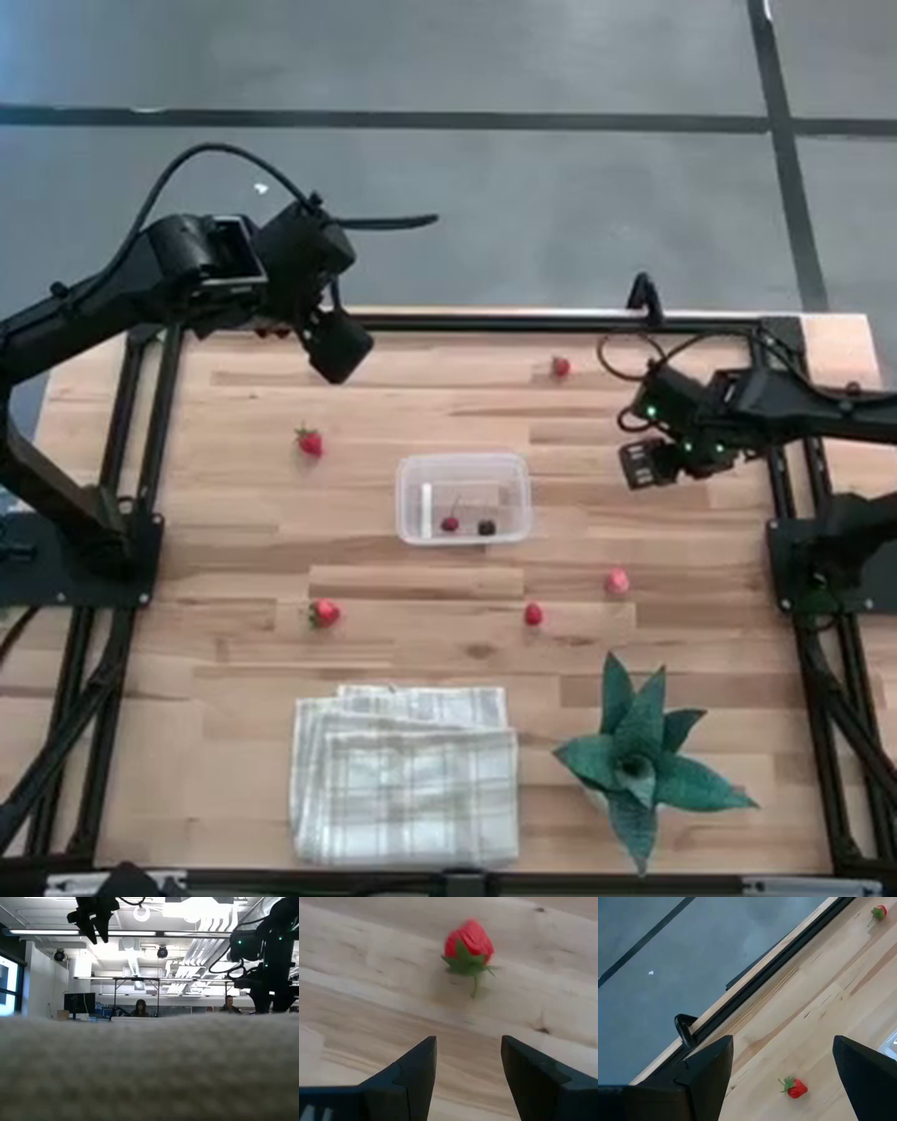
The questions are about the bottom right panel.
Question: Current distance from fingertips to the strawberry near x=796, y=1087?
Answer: 26.3 cm

